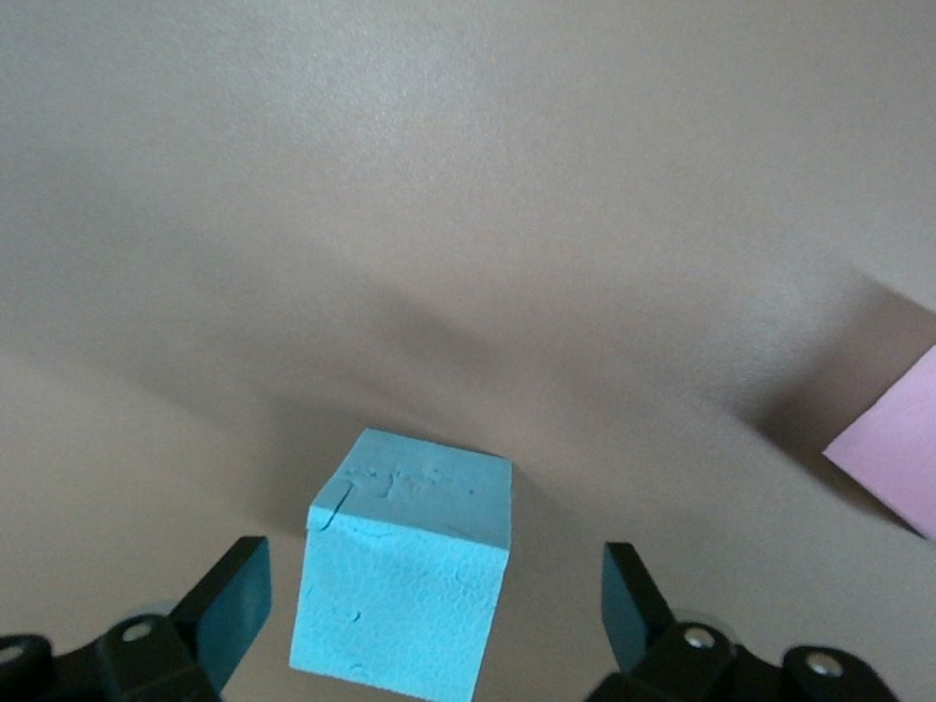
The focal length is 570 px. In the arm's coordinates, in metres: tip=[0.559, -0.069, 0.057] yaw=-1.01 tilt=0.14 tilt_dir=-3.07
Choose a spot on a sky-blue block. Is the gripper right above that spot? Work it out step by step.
Sky-blue block: pixel (408, 588)
Spot straight below the gripper: (437, 569)
Gap right in the image ≈ -0.008 m
Gap up in the image ≈ -0.007 m
Image right, in the arm's axes = (cos(yaw), sin(yaw)) = (cos(-1.01), sin(-1.01)) = (0.532, -0.847)
Image up, in the arm's axes = (-sin(yaw), cos(yaw)) = (0.847, 0.532)
Move = gap right · image right + gap up · image up = -0.008 · (0.532, -0.847) + (-0.007) · (0.847, 0.532) = (-0.010, 0.003) m
Target = tip + move = (0.559, -0.069) + (-0.010, 0.003) = (0.549, -0.066) m
Length of the move = √((-0.010)² + 0.003²) = 0.010 m
Lined up (within 0.02 m)? 0.010 < 0.02, so yes
